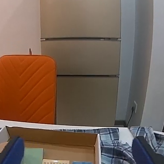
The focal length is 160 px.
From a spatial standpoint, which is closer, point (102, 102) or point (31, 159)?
point (31, 159)

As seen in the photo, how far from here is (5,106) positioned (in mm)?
694

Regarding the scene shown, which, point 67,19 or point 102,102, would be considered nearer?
point 67,19

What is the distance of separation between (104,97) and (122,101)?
65.8cm

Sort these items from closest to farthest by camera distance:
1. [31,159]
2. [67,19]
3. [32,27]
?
[31,159]
[67,19]
[32,27]

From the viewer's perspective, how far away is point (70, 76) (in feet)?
3.483

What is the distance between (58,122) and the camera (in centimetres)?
116.9

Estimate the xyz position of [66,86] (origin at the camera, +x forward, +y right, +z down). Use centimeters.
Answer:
(108.1, -10.4, 2.8)

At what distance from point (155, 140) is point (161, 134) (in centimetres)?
4.1

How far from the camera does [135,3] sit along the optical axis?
1360 millimetres

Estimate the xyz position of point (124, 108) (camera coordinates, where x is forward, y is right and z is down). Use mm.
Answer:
(1704, 468, 291)

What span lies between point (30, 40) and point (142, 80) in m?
1.095

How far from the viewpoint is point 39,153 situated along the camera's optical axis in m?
0.322

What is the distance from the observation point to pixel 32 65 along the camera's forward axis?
25.52 inches

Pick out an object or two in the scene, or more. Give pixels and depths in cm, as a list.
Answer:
- open cardboard box (97, 162): 27.7 cm
- green pouch (32, 162): 29.7 cm

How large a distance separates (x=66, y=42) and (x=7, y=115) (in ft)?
1.848

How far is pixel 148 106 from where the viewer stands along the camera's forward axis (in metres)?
1.194

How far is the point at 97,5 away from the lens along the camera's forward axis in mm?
922
